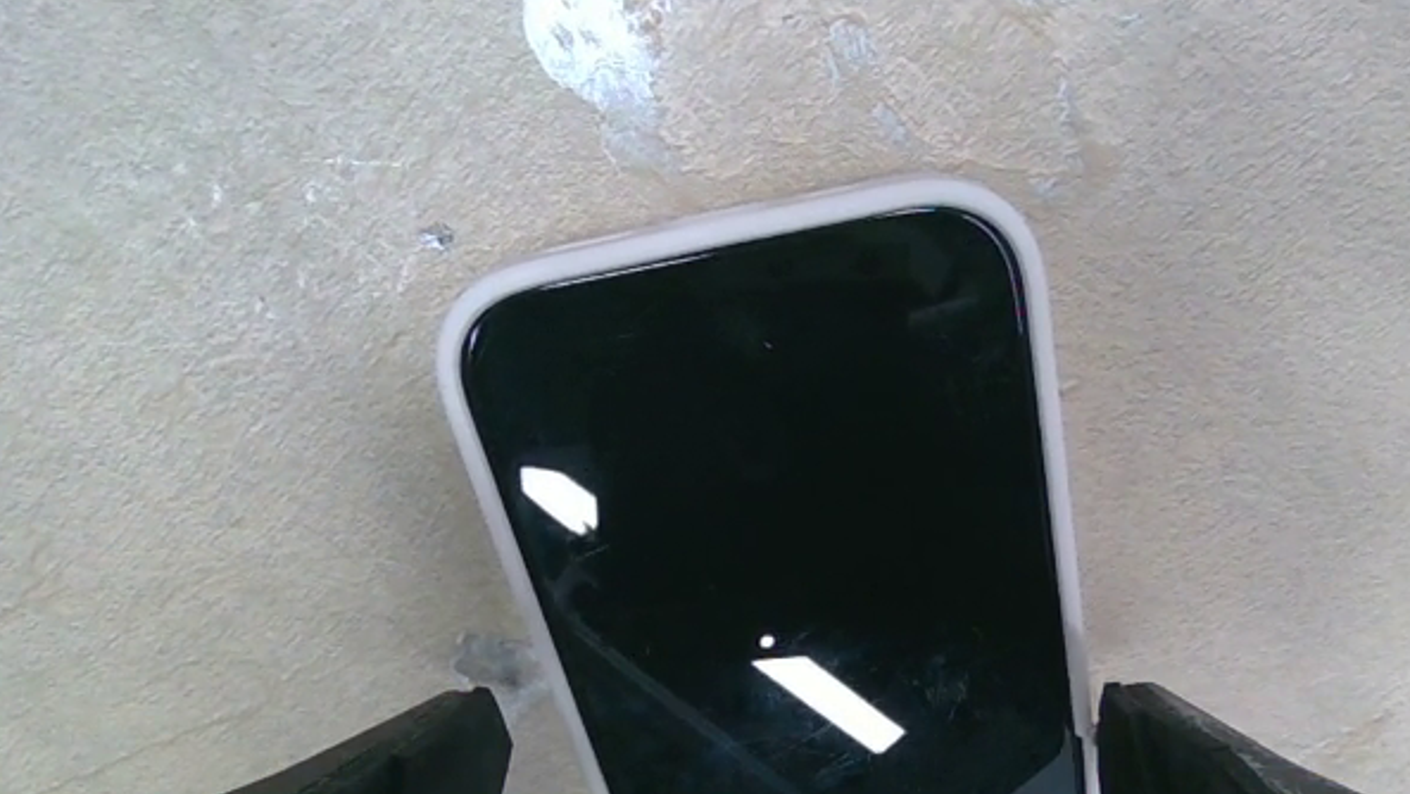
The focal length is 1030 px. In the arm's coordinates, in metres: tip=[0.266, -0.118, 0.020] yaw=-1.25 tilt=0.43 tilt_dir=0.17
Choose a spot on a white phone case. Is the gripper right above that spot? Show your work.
White phone case: at (783, 645)
Where the gripper would land: (801, 707)
Gap right in the image ~ -0.003 m
Gap up in the image ~ 0.011 m
Image right, in the arm's axes = (cos(yaw), sin(yaw)) = (cos(-1.25), sin(-1.25)) = (0.315, -0.949)
Image up, in the arm's axes = (-sin(yaw), cos(yaw)) = (0.949, 0.315)
Move = gap right * image right + gap up * image up = -0.003 * (0.315, -0.949) + 0.011 * (0.949, 0.315) = (0.009, 0.006) m
Target = tip + move = (0.266, -0.118) + (0.009, 0.006) = (0.275, -0.112) m
Distance to move = sqrt(0.009**2 + 0.006**2) = 0.011 m
Lined up (within 0.02 m)? 0.011 < 0.02, so yes
